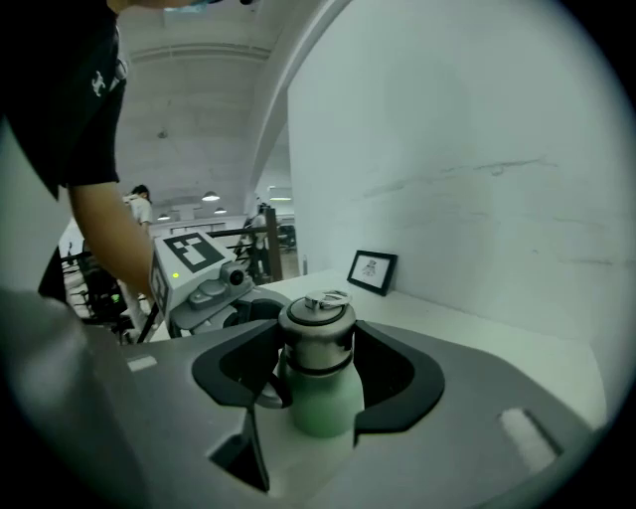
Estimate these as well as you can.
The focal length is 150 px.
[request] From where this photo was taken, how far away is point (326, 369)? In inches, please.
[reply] About 3.0 in
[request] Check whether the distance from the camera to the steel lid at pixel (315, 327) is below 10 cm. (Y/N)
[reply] Y
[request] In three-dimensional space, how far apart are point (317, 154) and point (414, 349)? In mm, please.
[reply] About 777 mm
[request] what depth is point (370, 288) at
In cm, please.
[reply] About 40.3 cm
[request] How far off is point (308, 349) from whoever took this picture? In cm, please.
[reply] About 7.7 cm
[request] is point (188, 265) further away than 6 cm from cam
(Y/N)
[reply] Y
